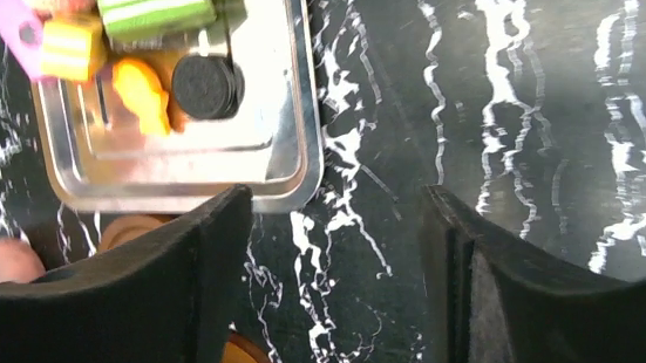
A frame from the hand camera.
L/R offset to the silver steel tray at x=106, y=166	left: 19.5 centimeters
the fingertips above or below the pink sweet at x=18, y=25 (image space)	below
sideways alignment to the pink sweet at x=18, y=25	left: 23.2 centimeters
